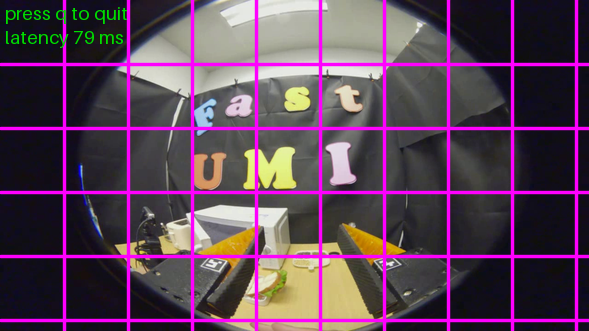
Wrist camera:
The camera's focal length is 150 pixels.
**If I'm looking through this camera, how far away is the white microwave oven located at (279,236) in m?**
0.515 meters

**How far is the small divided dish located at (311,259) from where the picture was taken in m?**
0.534 meters

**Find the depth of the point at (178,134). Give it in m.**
0.997 meters

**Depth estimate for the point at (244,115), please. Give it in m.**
1.004 meters

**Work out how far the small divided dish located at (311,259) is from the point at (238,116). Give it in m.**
1.154 meters

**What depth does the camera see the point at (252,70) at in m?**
1.520 meters

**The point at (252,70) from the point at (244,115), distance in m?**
1.222 meters

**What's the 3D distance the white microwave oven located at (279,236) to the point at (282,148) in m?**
0.635 meters

